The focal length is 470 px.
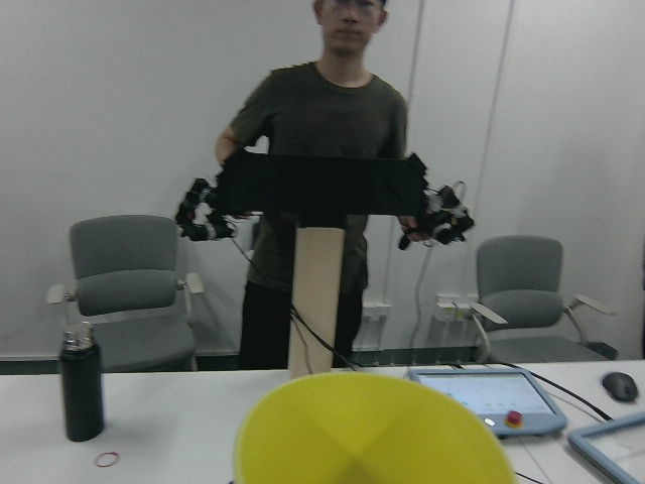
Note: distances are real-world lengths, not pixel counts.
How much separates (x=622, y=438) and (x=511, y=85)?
166.1cm

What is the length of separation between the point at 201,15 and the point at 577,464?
1.82 m

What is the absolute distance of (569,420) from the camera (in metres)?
0.91

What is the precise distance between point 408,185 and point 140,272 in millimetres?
1297

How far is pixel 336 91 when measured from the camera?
3.741ft

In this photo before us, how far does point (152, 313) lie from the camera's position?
6.786 ft

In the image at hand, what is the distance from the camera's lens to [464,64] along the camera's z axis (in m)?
2.03

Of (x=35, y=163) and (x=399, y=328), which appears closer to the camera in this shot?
(x=35, y=163)

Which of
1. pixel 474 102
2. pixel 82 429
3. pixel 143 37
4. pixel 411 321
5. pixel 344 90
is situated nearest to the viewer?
pixel 82 429

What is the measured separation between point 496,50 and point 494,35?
6.3 cm

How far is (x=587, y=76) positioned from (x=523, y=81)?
0.31m

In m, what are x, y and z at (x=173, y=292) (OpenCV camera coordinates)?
(-0.600, 0.197, 1.890)

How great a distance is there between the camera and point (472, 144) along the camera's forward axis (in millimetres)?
2155

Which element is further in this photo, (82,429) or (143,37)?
(143,37)

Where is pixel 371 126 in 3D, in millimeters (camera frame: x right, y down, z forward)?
(122, -293, 1167)

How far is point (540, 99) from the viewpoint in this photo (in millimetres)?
2133

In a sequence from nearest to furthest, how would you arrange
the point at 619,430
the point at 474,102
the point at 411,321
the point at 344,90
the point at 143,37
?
1. the point at 619,430
2. the point at 344,90
3. the point at 143,37
4. the point at 474,102
5. the point at 411,321

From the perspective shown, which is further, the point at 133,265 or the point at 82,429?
the point at 133,265

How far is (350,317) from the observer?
136.0 centimetres

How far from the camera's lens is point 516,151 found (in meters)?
2.20

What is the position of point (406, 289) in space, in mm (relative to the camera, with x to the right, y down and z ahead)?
(426, 233, 2372)

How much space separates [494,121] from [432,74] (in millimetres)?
370

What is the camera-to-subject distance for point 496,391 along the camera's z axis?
3.204 ft
